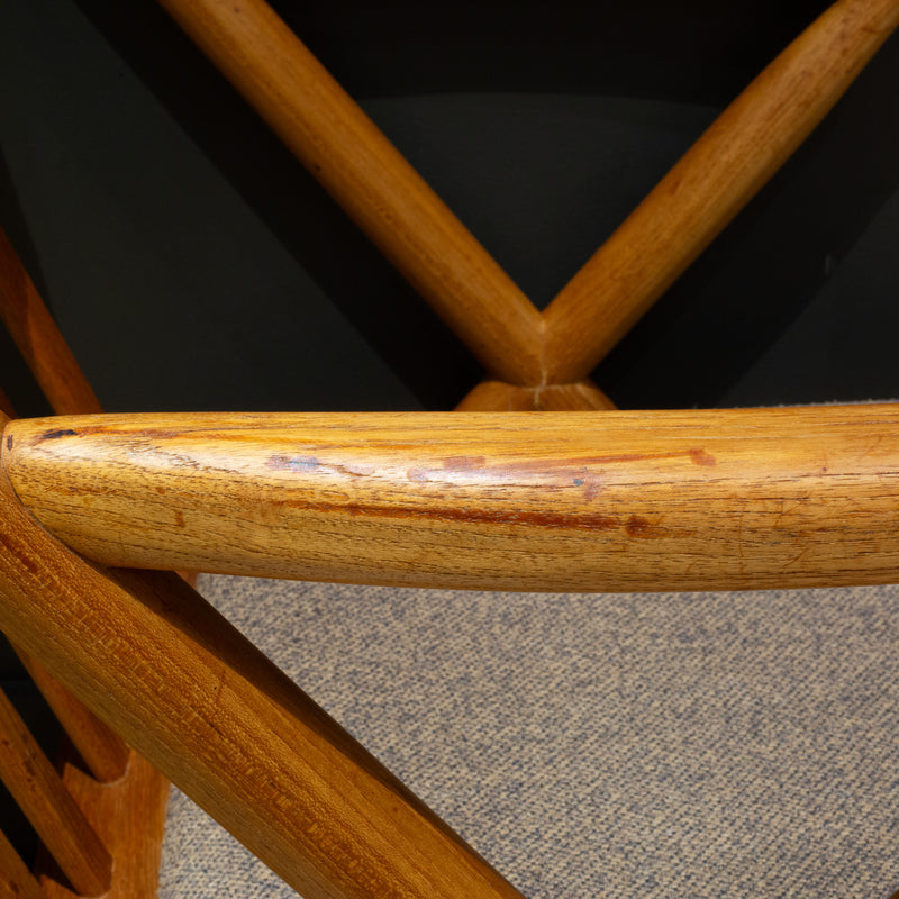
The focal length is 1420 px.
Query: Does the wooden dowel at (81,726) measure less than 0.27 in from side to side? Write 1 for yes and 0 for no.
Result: 0
